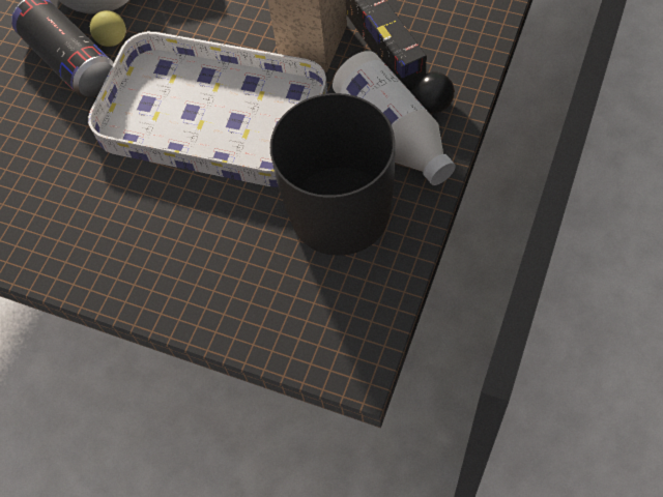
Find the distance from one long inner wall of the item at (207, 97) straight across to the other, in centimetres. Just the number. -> 14.3
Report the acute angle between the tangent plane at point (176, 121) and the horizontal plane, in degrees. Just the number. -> 0
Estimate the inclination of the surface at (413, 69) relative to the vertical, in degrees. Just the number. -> 0
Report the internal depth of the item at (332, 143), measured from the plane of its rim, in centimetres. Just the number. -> 11.4
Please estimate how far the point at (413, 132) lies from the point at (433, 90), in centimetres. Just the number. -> 6.9
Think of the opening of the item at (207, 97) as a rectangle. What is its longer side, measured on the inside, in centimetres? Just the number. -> 23.1
